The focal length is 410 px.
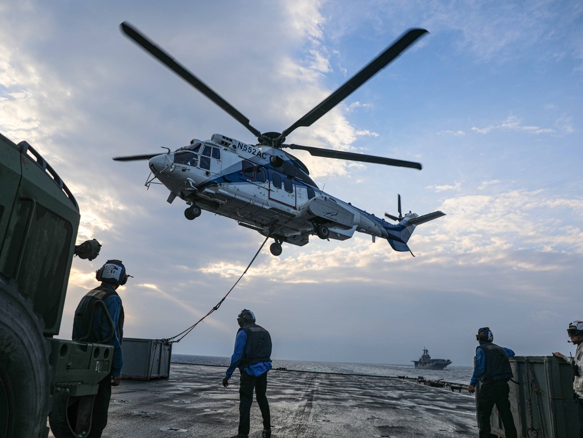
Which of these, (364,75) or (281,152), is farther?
(281,152)

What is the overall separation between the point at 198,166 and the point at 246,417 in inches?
394

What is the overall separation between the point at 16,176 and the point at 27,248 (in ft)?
1.64

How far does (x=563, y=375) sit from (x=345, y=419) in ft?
13.6

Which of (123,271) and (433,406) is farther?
(433,406)

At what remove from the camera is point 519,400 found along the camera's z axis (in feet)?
21.3

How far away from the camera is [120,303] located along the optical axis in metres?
4.86

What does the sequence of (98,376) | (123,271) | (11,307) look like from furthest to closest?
(123,271) > (98,376) > (11,307)

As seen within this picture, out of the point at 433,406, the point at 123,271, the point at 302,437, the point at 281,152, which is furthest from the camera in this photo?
the point at 281,152

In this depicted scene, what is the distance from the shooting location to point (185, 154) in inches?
568

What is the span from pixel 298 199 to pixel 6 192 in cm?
1462

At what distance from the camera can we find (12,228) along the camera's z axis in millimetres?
2616

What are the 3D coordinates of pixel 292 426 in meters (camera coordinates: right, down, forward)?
(0.01, 3.68, 7.30)

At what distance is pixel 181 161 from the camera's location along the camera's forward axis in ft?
46.5

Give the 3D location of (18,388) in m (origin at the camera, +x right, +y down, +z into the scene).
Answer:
(-1.59, 0.98, 2.35)

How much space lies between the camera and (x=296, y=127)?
603 inches

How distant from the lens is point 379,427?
25.3ft

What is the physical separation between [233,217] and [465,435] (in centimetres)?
1088

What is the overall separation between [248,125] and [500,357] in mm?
11764

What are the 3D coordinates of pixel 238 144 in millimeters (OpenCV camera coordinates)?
(-2092, -2916, 16063)

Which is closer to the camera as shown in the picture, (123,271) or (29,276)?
(29,276)

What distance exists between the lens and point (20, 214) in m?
2.69

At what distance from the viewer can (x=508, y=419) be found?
6196 millimetres
